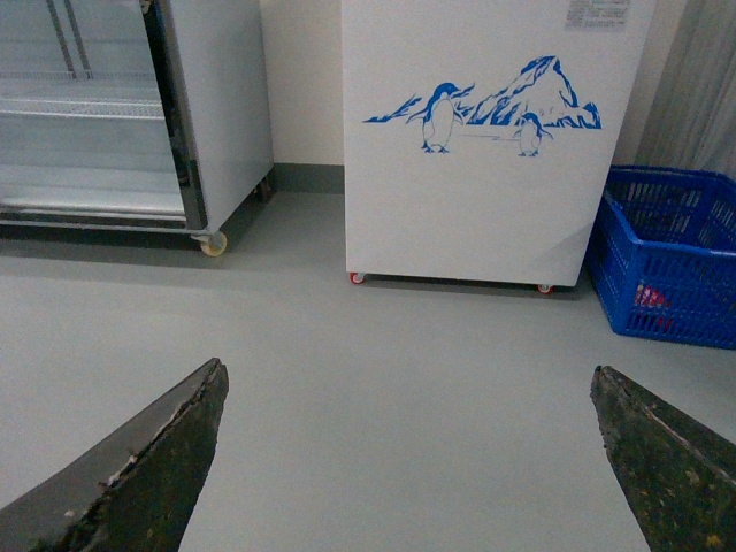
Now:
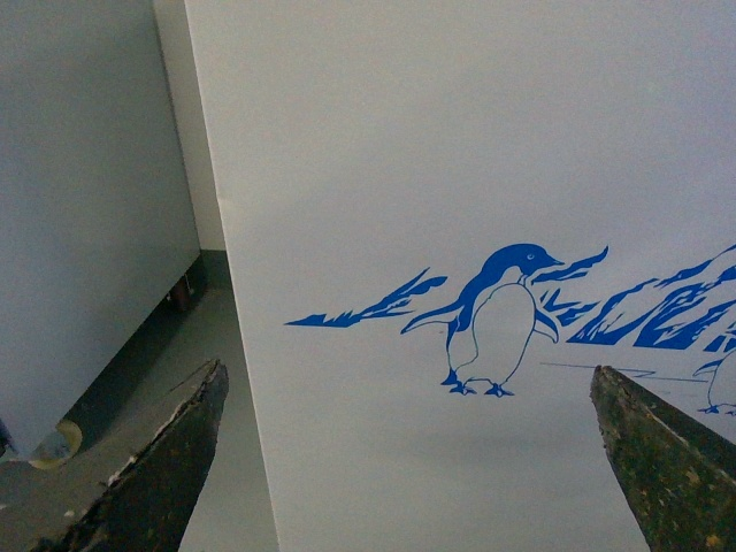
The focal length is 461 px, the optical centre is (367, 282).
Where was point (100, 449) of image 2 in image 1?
on the gripper
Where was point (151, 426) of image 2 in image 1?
on the gripper
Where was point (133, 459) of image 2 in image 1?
on the gripper
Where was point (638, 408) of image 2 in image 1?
on the gripper
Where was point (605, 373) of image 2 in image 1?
on the gripper
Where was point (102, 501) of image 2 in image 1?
on the gripper
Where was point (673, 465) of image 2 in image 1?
on the gripper
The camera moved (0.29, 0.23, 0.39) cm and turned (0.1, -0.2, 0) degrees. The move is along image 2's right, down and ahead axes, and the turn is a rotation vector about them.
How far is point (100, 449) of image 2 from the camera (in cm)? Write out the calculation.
In image 1: it moves with the camera, so can't triangulate
Depth by eye ≈ 7.0 cm
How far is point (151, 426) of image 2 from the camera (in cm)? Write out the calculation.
In image 1: it moves with the camera, so can't triangulate
Depth by eye ≈ 7.5 cm
